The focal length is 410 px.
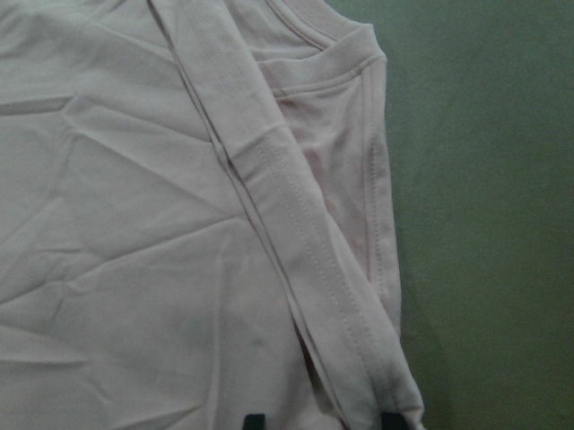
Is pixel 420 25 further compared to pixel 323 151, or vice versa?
pixel 420 25

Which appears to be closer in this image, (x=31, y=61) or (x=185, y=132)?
(x=185, y=132)

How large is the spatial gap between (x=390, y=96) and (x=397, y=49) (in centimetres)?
2.8

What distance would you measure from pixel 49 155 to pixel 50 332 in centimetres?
8.5

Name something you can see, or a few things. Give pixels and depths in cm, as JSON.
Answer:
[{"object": "shirt", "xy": [134, 224], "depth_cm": 18.4}]

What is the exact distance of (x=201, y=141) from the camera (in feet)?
0.64

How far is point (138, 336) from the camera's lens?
0.17 meters

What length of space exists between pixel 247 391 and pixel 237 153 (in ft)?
0.33

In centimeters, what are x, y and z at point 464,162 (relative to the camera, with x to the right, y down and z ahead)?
(7.8, -2.3, 18.3)

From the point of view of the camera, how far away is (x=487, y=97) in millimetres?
193

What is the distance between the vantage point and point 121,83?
21.0 cm

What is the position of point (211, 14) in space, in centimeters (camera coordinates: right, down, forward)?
(-4.0, -10.4, 21.6)

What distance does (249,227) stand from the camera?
0.18 meters

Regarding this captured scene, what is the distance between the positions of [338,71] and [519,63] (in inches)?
3.41

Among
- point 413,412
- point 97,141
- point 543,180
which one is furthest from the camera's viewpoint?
point 97,141

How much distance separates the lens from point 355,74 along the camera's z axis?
20.1 centimetres

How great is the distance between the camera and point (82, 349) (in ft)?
0.55

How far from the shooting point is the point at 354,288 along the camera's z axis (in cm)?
16.0
